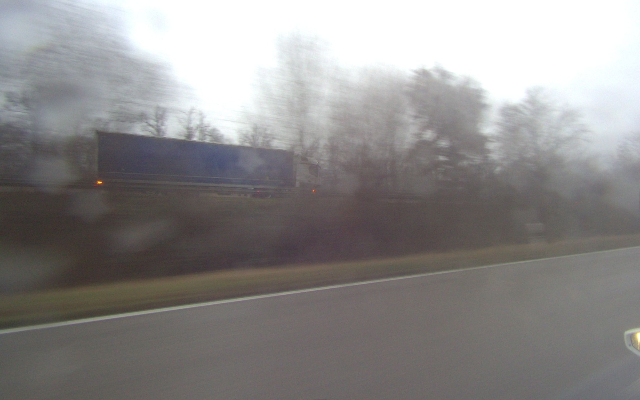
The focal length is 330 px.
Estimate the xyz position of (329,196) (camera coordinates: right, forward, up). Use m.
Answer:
(0.26, 11.81, 0.21)

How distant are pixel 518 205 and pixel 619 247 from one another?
7.66 metres

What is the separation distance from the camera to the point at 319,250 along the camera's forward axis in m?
10.8

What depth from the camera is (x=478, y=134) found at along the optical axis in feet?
72.9

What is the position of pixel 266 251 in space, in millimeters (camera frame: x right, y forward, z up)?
(-1685, 9944, -1442)

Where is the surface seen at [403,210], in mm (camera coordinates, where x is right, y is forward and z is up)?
(3455, 13939, -319)

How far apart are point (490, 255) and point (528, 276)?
247 cm

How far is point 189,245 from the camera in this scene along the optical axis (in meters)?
8.90

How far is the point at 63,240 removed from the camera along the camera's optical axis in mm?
8567

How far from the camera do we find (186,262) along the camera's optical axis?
29.0 feet

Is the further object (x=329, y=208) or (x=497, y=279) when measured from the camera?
(x=329, y=208)

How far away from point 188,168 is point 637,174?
36.7 m

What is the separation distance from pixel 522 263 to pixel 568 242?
5.54 meters

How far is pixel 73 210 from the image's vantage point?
773 centimetres

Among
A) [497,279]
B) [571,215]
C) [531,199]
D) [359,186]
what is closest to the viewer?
[497,279]

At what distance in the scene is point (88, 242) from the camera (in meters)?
7.89

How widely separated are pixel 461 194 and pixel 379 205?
17.5 ft

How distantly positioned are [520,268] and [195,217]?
8.91 m

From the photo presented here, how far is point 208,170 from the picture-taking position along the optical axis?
24.0 meters

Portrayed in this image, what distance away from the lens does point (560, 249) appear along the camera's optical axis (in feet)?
35.3

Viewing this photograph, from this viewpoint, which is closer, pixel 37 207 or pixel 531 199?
pixel 37 207

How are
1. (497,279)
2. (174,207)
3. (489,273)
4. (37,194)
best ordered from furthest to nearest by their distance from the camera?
(174,207) → (37,194) → (489,273) → (497,279)
